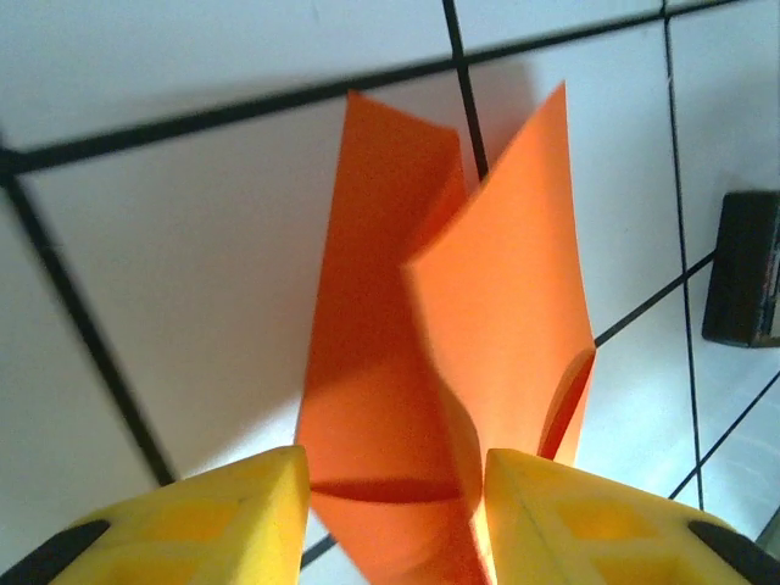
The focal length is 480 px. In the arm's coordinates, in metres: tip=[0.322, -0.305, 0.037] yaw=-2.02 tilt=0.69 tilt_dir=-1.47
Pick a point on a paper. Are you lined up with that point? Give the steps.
Paper: pixel (391, 380)
Going straight down, the gripper lands at: (335, 430)
Gap right in the picture ≈ 0.014 m
Gap up in the picture ≈ 0.010 m
Picture right, in the arm's axes = (cos(yaw), sin(yaw)) = (cos(-2.02), sin(-2.02)) = (-0.434, -0.901)
Picture up, in the arm's axes = (-sin(yaw), cos(yaw)) = (0.901, -0.434)
Move = gap right × picture right + gap up × picture up = 0.014 × (-0.434, -0.901) + 0.010 × (0.901, -0.434) = (0.003, -0.017) m
Target = tip + move = (0.322, -0.305) + (0.003, -0.017) = (0.325, -0.322) m
Distance to move = √(0.003² + (-0.017)²) = 0.017 m
Lined up (within 0.02 m)? 0.017 < 0.02, so yes
